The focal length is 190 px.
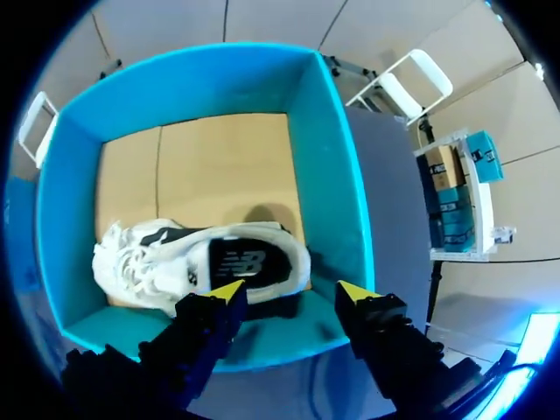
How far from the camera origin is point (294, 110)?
0.239 m

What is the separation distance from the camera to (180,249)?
13.3 centimetres

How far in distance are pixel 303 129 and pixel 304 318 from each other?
0.737 feet

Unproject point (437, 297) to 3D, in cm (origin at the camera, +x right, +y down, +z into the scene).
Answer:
(139.7, 78.5, 122.4)

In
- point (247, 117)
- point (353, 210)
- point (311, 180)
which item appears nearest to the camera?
point (353, 210)

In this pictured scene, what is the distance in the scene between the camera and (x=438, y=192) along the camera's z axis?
0.942 metres

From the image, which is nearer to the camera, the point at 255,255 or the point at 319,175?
the point at 255,255

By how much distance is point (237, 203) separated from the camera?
9.57 inches

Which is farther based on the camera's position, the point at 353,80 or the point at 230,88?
the point at 353,80

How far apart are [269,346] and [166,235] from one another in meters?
0.137

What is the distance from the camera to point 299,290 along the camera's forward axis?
0.139m

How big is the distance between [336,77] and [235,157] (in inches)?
66.86

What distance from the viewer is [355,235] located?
14.7 centimetres

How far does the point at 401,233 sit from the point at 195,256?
1.156 feet

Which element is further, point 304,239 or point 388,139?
point 388,139

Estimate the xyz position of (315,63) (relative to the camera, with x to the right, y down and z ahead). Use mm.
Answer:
(26, -169, 153)

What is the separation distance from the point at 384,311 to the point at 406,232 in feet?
1.072

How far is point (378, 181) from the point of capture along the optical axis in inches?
12.51

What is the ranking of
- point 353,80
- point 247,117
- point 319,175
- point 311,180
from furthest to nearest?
point 353,80 → point 247,117 → point 311,180 → point 319,175

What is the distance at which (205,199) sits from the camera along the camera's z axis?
0.232 m

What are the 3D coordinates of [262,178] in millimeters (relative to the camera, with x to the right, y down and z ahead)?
(-42, -51, 256)

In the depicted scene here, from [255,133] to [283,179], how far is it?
0.282 feet

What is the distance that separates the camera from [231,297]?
85 millimetres
